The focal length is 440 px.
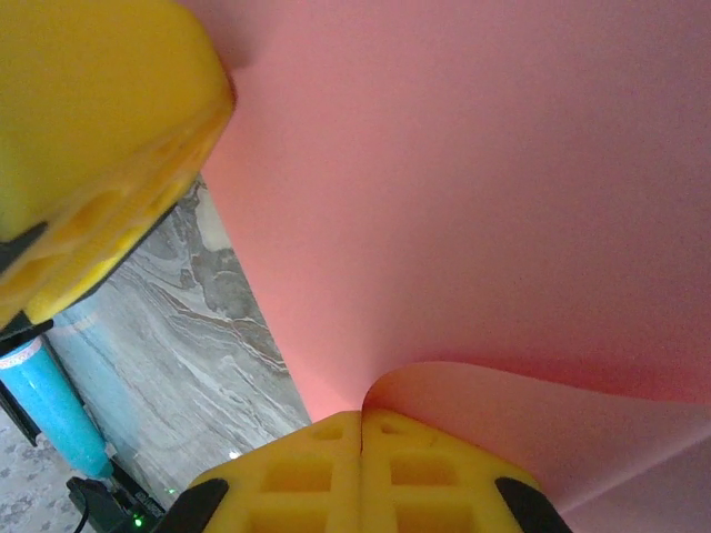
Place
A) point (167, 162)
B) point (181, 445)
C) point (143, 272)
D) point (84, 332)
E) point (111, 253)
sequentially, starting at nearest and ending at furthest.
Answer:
point (167, 162)
point (111, 253)
point (143, 272)
point (181, 445)
point (84, 332)

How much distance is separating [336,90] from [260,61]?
0.016 m

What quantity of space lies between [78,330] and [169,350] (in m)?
0.130

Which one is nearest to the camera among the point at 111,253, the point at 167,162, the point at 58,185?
the point at 58,185

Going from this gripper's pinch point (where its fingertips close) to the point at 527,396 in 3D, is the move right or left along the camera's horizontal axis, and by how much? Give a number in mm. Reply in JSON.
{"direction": "right", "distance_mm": 26}

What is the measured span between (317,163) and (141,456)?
1.106 feet

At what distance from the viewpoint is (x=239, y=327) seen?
0.123 metres

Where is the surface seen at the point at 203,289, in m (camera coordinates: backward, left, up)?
(-0.126, 0.045, -0.006)

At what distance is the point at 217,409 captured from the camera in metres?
0.167

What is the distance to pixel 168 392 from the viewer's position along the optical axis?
199mm

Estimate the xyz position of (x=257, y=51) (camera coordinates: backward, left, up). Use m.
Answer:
(-0.072, 0.017, 0.036)

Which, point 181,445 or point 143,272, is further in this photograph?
point 181,445

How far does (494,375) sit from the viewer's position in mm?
71

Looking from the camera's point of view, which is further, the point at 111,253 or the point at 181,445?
the point at 181,445

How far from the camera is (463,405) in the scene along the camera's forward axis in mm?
77

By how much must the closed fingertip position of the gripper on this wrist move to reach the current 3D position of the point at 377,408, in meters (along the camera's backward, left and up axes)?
(0.002, -0.003, 0.006)

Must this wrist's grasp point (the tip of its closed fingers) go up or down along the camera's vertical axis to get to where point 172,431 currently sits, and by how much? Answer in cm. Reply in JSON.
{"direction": "down", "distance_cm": 5.2}

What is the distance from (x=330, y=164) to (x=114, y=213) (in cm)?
3.7

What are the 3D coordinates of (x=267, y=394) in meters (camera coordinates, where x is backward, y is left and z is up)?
(-0.132, 0.027, -0.039)

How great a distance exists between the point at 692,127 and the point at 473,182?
0.024 meters

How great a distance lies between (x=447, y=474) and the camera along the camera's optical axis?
0.229 ft

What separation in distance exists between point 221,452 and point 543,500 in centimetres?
16.5

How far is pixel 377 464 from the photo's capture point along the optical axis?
67 millimetres

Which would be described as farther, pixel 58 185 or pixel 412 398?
pixel 412 398

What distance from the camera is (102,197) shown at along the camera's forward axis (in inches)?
2.42

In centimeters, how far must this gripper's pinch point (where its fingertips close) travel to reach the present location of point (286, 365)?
3.2

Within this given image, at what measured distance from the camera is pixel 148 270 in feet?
0.478
